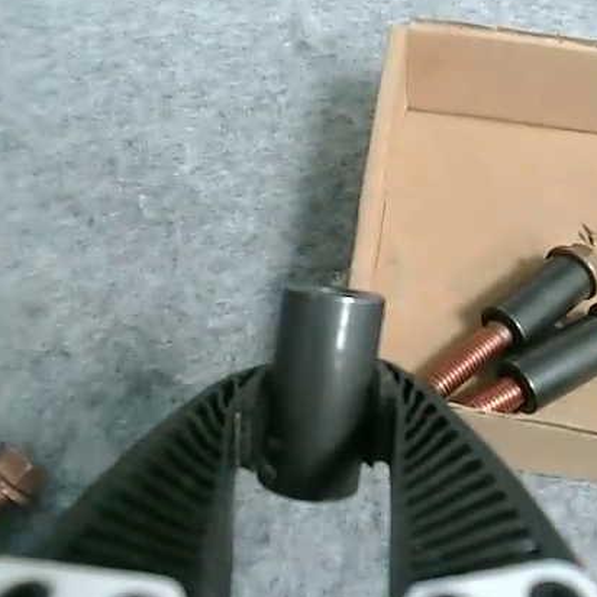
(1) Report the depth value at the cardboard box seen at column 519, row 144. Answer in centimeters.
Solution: about 25.9 cm
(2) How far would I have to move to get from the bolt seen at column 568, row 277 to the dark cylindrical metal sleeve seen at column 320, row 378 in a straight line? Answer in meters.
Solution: about 0.123 m
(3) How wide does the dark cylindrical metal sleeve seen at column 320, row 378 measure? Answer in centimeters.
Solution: about 1.8 cm
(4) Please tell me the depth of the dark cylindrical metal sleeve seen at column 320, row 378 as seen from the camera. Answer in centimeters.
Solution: about 10.3 cm
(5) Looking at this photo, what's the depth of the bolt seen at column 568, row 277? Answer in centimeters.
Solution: about 20.2 cm
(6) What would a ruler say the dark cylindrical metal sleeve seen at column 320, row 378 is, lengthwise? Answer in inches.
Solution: about 1.4 in
